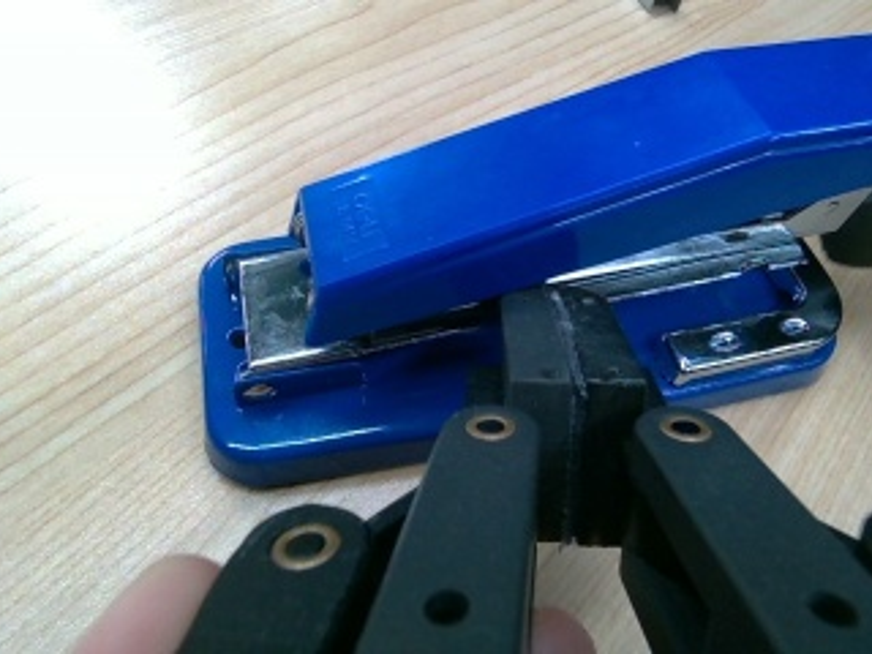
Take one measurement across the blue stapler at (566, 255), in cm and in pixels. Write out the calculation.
Actual span: about 12.9 cm
Edge pixels: (203, 325), (862, 199)
Span in pixels = sqrt((862 - 203)^2 + (325 - 199)^2) = 671 px
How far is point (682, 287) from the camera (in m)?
0.124
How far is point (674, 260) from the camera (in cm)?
11.6
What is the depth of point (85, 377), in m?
0.110
